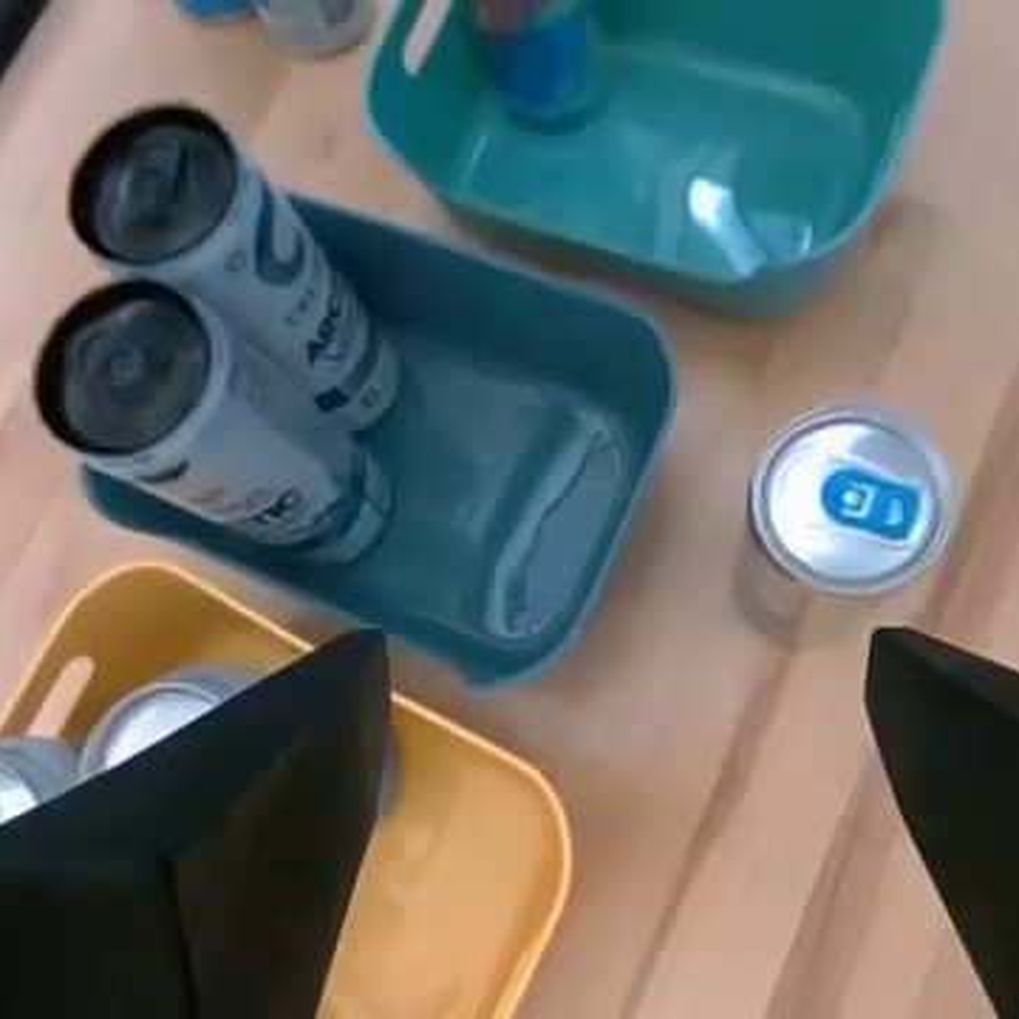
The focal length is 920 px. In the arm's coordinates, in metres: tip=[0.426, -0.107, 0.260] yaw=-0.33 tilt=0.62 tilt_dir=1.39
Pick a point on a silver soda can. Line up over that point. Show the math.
Silver soda can: at (15, 774)
Where the gripper would land: (650, 740)
Offset right in the picture ~ -0.187 m
Offset up in the picture ~ -0.011 m
Picture right, in the arm's axes = (cos(yaw), sin(yaw)) = (cos(-0.33), sin(-0.33)) = (0.946, -0.324)
Picture up, in the arm's axes = (-sin(yaw), cos(yaw)) = (0.324, 0.946)
Move = offset right * picture right + offset up * picture up = -0.187 * (0.946, -0.324) + (-0.011) * (0.324, 0.946) = (-0.180, 0.050) m
Target = tip + move = (0.426, -0.107) + (-0.180, 0.050) = (0.246, -0.057) m
Distance to move = sqrt((-0.180)**2 + 0.050**2) = 0.187 m
Lined up to begin with (within 0.02 m)? 0.187 >= 0.02, so no
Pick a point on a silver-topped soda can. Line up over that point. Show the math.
Silver-topped soda can: at (185, 222)
Where the gripper would land: (650, 740)
Offset right in the picture ~ -0.128 m
Offset up in the picture ~ 0.143 m
Picture right, in the arm's axes = (cos(yaw), sin(yaw)) = (cos(-0.33), sin(-0.33)) = (0.946, -0.324)
Picture up, in the arm's axes = (-sin(yaw), cos(yaw)) = (0.324, 0.946)
Move = offset right * picture right + offset up * picture up = -0.128 * (0.946, -0.324) + 0.143 * (0.324, 0.946) = (-0.075, 0.177) m
Target = tip + move = (0.426, -0.107) + (-0.075, 0.177) = (0.351, 0.070) m
Distance to move = sqrt((-0.075)**2 + 0.177**2) = 0.192 m
Lined up to begin with (within 0.02 m)? 0.192 >= 0.02, so no
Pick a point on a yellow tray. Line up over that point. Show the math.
Yellow tray: at (468, 859)
Where the gripper would land: (650, 740)
Offset right in the picture ~ -0.072 m
Offset up in the picture ~ -0.045 m
Picture right, in the arm's axes = (cos(yaw), sin(yaw)) = (cos(-0.33), sin(-0.33)) = (0.946, -0.324)
Picture up, in the arm's axes = (-sin(yaw), cos(yaw)) = (0.324, 0.946)
Move = offset right * picture right + offset up * picture up = -0.072 * (0.946, -0.324) + (-0.045) * (0.324, 0.946) = (-0.083, -0.019) m
Target = tip + move = (0.426, -0.107) + (-0.083, -0.019) = (0.343, -0.126) m
Distance to move = sqrt((-0.083)**2 + (-0.019)**2) = 0.085 m
Lined up to begin with (within 0.02 m)? 0.085 >= 0.02, so no
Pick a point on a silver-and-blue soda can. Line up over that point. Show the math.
Silver-and-blue soda can: at (530, 43)
Where the gripper would land: (650, 740)
Offset right in the picture ~ -0.040 m
Offset up in the picture ~ 0.280 m
Picture right, in the arm's axes = (cos(yaw), sin(yaw)) = (cos(-0.33), sin(-0.33)) = (0.946, -0.324)
Picture up, in the arm's axes = (-sin(yaw), cos(yaw)) = (0.324, 0.946)
Move = offset right * picture right + offset up * picture up = -0.040 * (0.946, -0.324) + 0.280 * (0.324, 0.946) = (0.053, 0.278) m
Target = tip + move = (0.426, -0.107) + (0.053, 0.278) = (0.479, 0.171) m
Distance to move = sqrt(0.053**2 + 0.278**2) = 0.283 m
Lined up to begin with (within 0.02 m)? 0.283 >= 0.02, so no
